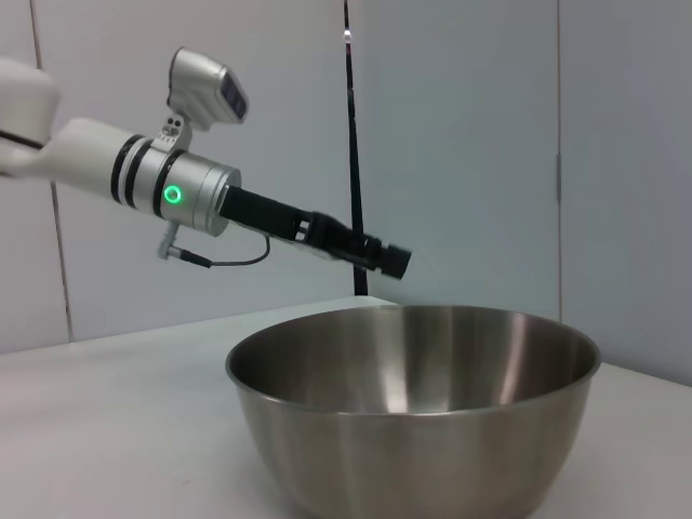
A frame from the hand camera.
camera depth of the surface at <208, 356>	732 millimeters
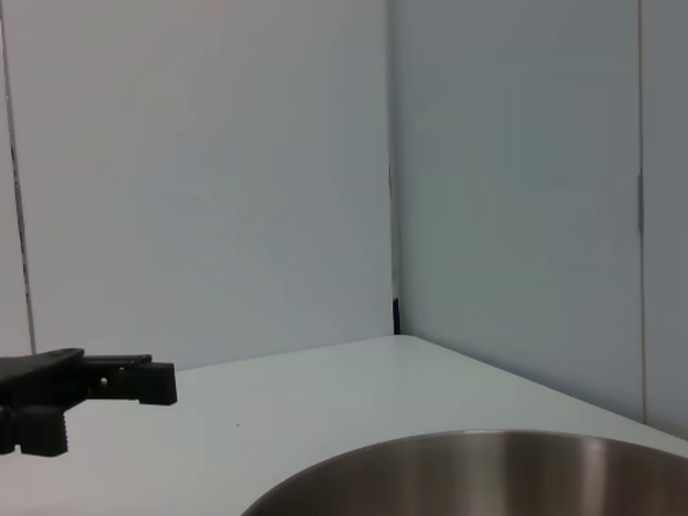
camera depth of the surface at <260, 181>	927 millimeters
